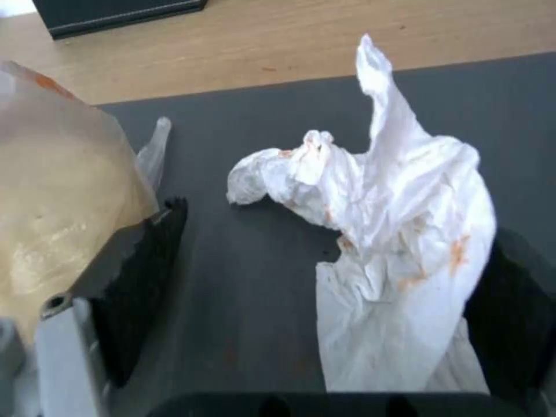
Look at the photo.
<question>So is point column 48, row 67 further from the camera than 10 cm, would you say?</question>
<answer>yes</answer>
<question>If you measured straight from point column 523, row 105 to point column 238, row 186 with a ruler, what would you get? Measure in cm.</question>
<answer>14.4 cm</answer>
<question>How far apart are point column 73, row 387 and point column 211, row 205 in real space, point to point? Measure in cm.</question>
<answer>8.0 cm</answer>
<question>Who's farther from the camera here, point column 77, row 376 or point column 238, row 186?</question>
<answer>point column 238, row 186</answer>
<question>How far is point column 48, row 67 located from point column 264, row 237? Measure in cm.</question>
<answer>30.6 cm</answer>
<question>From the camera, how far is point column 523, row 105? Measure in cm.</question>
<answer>14.0 cm</answer>
